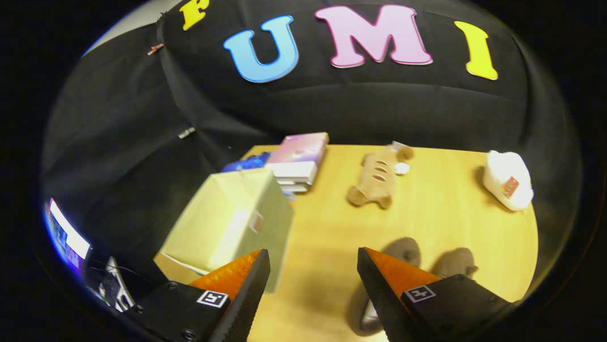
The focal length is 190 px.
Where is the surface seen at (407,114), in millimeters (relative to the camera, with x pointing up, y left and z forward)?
(246, -386, 586)

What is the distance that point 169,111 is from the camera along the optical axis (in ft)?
2.821

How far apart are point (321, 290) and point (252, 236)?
0.621 feet

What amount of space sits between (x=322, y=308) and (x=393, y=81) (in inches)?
30.30

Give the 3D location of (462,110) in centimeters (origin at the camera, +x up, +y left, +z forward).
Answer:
(26.7, -58.3, 46.3)

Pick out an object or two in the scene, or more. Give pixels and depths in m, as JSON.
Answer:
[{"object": "pale storage box", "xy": [229, 221], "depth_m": 0.503}, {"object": "brown plush toy", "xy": [377, 178], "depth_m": 0.434}, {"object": "wooden table", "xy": [455, 214], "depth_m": 0.322}]

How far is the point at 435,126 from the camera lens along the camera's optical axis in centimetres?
56.2

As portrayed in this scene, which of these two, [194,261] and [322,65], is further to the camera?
[322,65]

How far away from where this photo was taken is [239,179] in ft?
1.481

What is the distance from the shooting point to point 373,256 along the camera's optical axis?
4.41 inches

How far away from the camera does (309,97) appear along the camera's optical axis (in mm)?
693

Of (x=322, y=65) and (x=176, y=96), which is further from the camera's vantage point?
(x=176, y=96)

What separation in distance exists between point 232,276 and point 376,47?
717 millimetres

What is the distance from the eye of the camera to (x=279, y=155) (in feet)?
1.944

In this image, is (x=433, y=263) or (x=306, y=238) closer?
(x=433, y=263)

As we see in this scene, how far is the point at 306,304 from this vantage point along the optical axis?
0.278m

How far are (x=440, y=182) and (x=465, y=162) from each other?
157 mm

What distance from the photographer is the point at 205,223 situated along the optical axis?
41.6 cm
